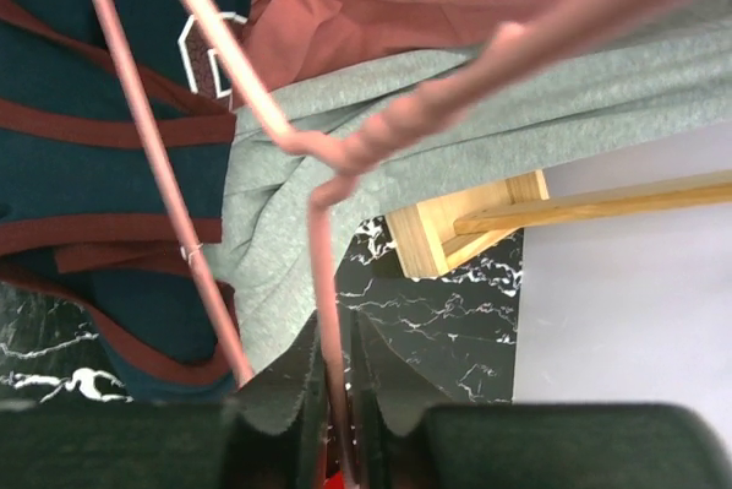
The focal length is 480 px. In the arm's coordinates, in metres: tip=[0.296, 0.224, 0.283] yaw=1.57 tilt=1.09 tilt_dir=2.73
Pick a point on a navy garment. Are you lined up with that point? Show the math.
Navy garment: at (44, 139)
Going straight down, the gripper lands at: (137, 311)
Offset right in the image ≈ -0.064 m
Offset up in the image ≈ 0.105 m
Image right, in the arm's axes = (cos(yaw), sin(yaw)) = (cos(1.57), sin(1.57)) = (0.001, 1.000)
Image up, in the arm's axes = (-sin(yaw), cos(yaw)) = (-1.000, 0.001)
Move = offset right × image right + offset up × image up = -0.064 × (0.001, 1.000) + 0.105 × (-1.000, 0.001) = (-0.105, -0.064) m
Target = tip + move = (0.296, 0.224) + (-0.105, -0.064) = (0.191, 0.160) m
Distance to move = √((-0.105)² + (-0.064)²) = 0.123 m
Lined up (within 0.02 m)? 0.123 ≥ 0.02, so no
